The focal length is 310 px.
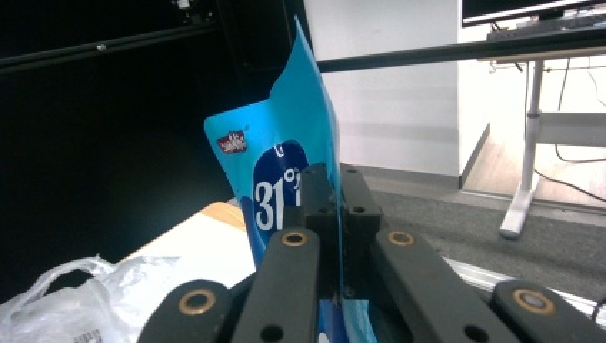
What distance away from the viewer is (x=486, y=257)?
46.94 inches

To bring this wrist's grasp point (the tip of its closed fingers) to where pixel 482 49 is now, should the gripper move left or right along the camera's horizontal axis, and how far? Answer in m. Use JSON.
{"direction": "right", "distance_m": 0.449}

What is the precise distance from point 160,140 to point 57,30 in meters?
0.491

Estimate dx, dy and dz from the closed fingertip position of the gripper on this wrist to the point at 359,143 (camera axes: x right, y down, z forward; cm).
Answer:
(33.5, -17.3, 176.7)

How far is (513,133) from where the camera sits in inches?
79.33

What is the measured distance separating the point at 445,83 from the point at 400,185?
0.593 meters

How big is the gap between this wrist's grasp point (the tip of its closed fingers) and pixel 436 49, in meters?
0.899

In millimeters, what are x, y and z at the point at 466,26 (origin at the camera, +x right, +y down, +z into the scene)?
(685, -604, 1288)

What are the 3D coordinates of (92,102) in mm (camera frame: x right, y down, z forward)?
(-747, -245, 1097)

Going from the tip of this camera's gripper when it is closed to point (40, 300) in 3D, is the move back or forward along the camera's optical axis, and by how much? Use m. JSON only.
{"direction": "forward", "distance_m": 0.258}

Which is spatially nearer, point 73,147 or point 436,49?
point 436,49

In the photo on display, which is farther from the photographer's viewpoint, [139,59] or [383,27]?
[383,27]

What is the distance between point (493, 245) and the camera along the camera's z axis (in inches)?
48.83

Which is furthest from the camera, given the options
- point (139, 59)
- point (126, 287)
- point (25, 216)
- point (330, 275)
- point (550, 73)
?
point (550, 73)

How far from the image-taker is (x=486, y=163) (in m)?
1.767

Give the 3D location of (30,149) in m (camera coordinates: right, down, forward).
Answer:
(-0.878, -0.070, 0.997)

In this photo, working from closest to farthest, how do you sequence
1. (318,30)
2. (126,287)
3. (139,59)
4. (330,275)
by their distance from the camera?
(330,275), (126,287), (139,59), (318,30)

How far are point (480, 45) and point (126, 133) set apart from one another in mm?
1223

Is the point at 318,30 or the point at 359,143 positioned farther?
the point at 359,143

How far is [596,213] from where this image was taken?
1.272 m

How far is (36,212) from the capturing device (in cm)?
103.3

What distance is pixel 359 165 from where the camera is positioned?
6.430ft

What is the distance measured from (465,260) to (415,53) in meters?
0.816

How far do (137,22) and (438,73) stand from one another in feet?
4.207

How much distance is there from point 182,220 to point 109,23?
84.9 centimetres

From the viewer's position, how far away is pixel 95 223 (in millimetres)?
1168

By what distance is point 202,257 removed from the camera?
1.663 feet
